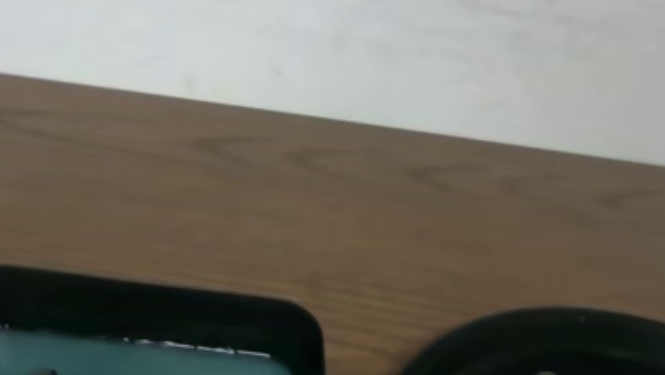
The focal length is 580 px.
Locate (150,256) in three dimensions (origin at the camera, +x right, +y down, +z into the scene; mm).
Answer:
(-120, 46, 371)

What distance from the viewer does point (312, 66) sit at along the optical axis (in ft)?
1.990

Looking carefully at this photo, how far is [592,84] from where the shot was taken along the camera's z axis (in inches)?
24.82

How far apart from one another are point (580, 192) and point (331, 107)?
26.5cm

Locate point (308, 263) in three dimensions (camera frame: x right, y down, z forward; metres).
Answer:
(-0.017, 0.053, 0.398)

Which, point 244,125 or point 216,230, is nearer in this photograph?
point 216,230

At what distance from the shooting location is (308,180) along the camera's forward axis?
1.638 feet

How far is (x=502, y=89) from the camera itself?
629 millimetres

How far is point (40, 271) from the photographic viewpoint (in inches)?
11.17

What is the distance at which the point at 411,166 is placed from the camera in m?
0.562

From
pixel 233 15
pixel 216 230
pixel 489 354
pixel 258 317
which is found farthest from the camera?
pixel 233 15

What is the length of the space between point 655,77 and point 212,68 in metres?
0.466

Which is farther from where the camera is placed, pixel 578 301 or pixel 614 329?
pixel 578 301

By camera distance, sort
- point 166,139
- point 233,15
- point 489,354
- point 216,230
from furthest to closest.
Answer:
point 233,15
point 166,139
point 216,230
point 489,354

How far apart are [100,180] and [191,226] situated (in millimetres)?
90

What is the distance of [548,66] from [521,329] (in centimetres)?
35.2

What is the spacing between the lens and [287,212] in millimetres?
450

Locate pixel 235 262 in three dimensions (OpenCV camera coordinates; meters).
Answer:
(-0.066, 0.050, 0.385)

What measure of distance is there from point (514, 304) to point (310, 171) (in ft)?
0.677

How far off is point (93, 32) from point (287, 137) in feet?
0.749

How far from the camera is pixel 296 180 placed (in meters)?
0.495

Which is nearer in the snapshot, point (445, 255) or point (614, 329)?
point (614, 329)

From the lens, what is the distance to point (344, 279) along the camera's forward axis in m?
0.390
